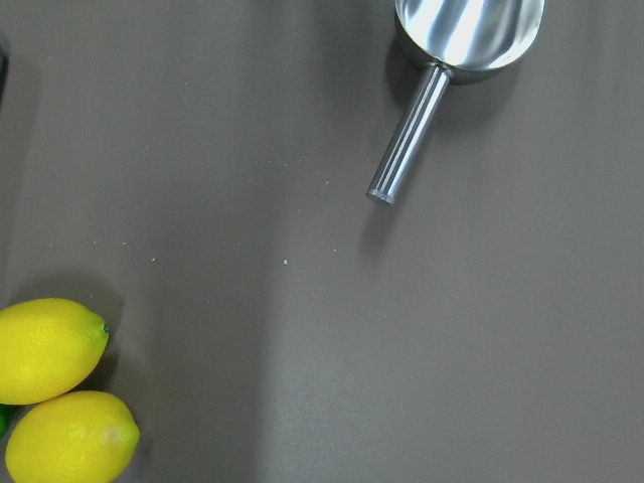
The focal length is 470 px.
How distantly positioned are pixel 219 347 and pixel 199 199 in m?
0.110

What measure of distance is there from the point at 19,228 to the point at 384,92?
0.288 metres

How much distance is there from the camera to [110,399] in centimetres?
31.4

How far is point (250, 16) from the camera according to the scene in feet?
1.114

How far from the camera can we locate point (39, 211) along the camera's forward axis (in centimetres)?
34.4

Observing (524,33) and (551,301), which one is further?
(551,301)

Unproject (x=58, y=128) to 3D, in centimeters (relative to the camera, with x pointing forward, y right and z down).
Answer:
(34.3, -19.5, -8.3)

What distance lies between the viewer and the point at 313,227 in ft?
1.120

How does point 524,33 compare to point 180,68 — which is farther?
point 180,68

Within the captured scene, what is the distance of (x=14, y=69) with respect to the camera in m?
0.343

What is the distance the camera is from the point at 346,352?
0.343 m

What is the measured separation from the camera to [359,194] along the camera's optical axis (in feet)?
1.117

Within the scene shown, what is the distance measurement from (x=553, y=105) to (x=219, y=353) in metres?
0.304

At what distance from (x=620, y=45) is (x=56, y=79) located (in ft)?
1.354

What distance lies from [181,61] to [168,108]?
0.035 meters

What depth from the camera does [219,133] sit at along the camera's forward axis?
0.341m

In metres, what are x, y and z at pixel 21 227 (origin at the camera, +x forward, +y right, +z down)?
(0.345, -0.224, -0.009)

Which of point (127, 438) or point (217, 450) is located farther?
point (217, 450)

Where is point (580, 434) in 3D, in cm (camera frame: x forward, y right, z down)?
(34.1, 18.9, 14.3)

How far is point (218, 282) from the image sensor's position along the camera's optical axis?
1.126 feet

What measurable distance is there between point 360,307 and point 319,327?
34mm
